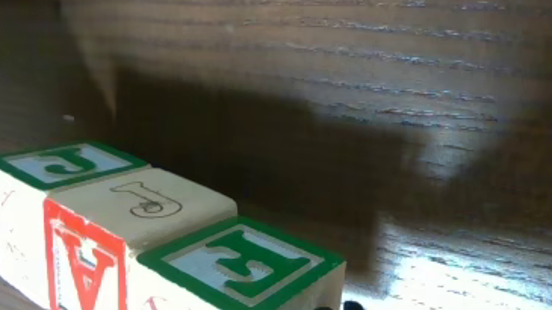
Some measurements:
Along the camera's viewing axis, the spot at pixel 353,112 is 11.2 cm out.
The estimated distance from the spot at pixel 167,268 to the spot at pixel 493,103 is 7.1 cm.
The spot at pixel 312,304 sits 9.1 cm from the camera.
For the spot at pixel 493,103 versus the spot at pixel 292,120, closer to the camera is the spot at pixel 493,103.
